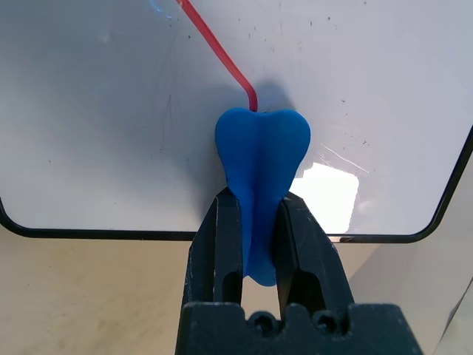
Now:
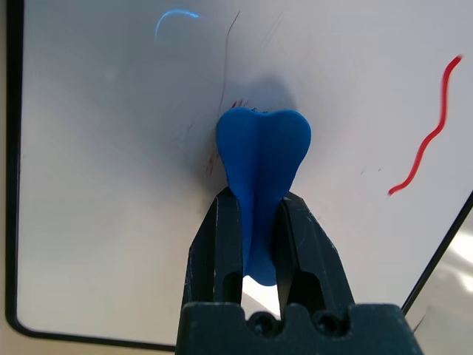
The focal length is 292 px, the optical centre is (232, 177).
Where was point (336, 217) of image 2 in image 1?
[352, 12]
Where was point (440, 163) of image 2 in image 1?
out of view
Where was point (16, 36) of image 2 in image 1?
out of view
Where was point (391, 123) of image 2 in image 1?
out of view
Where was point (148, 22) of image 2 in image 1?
out of view
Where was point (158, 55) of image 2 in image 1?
out of view
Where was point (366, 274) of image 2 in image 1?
[405, 101]
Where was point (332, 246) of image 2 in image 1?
on the gripper
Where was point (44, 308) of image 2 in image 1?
[26, 192]
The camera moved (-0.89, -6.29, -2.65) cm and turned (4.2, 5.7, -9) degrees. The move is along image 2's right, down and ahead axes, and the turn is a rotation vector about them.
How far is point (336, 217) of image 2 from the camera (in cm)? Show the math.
Same point in image 1: (352, 12)
Lens distortion: small
With the camera's turn undone = (352, 12) rotated by (-4.2, -5.7, 9) degrees = (337, 61)
Shift in y = 61 - 217 = -156 px
Pixels from centre = 61 - 177 = -116 px
Depth = (focal length * move down - pixels from centre * move ahead) / shift = (292 * (-6.29) - (-116) * (-2.65)) / (-156) = (-1836.68 - 307.4) / (-156) = -2144.08 / (-156) = 13.7 cm
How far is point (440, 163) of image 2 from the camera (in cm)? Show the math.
Same point in image 1: out of view, so can't triangulate
Depth by eye ~ 13.2 cm
